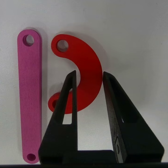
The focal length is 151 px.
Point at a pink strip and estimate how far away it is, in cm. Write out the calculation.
Position in the image: (29, 93)
Endpoints: (19, 96), (41, 96)
Size in the image = 41 − 19 = 22 px
Physical size ≈ 2.0 cm
Depth = focal length × physical size / size in the image = 151 × 2.0 / 22 = 13.7 cm
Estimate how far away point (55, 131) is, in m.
0.077
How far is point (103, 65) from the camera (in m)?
0.131
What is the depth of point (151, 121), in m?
0.146
